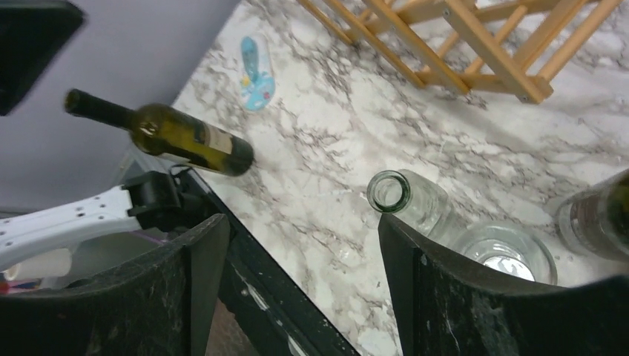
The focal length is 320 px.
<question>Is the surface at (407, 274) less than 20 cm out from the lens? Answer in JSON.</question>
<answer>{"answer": true}</answer>
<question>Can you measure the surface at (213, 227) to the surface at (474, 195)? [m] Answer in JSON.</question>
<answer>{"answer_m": 0.391}</answer>
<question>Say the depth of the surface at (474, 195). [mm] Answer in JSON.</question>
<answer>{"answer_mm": 425}</answer>
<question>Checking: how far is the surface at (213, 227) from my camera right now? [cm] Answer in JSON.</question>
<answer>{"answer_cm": 12.5}</answer>
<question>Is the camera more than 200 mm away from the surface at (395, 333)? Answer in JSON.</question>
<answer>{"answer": true}</answer>
